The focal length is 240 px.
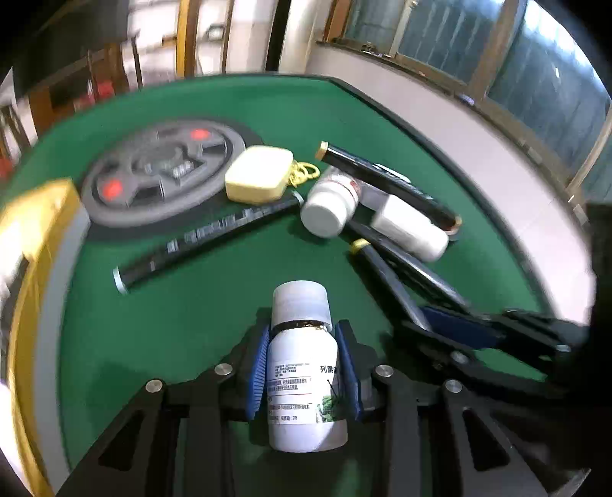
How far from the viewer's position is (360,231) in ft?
0.568

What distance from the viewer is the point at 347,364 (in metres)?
0.085

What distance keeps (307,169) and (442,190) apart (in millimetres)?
194

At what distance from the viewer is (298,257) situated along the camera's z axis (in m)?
0.163

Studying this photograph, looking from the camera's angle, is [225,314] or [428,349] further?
[225,314]

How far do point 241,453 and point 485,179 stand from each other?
45.99 inches

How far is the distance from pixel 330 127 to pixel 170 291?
0.305 metres

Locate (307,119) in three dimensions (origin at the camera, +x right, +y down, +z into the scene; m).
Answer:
(0.008, -0.218, 0.308)

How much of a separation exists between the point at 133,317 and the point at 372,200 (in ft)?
0.667

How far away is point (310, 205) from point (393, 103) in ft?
4.471

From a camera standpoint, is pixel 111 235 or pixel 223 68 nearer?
pixel 111 235

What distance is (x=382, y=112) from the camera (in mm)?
405

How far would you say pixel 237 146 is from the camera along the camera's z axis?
0.757ft

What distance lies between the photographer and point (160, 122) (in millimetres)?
253

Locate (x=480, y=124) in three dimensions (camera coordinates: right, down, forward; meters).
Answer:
(0.780, -0.607, 0.662)

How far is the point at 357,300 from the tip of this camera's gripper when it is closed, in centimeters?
4.4

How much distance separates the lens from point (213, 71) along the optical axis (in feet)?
4.671

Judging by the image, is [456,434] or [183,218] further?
[183,218]

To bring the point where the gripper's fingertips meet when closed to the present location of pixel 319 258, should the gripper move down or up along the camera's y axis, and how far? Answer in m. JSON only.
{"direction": "up", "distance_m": 0.038}

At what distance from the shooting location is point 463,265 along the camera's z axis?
0.196 metres

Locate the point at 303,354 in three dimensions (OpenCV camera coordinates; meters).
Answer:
(0.001, 0.037, 0.091)

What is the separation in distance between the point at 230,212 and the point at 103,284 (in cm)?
11.2

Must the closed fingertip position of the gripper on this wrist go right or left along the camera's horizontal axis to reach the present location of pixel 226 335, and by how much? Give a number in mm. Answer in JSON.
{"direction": "left", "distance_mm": 42}

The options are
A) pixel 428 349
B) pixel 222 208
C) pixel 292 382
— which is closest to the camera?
pixel 292 382

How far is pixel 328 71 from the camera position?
1384 millimetres

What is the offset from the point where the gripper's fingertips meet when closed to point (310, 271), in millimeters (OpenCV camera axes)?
(6, -30, 28)

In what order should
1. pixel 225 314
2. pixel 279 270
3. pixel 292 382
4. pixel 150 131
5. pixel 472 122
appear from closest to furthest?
pixel 292 382
pixel 225 314
pixel 279 270
pixel 150 131
pixel 472 122
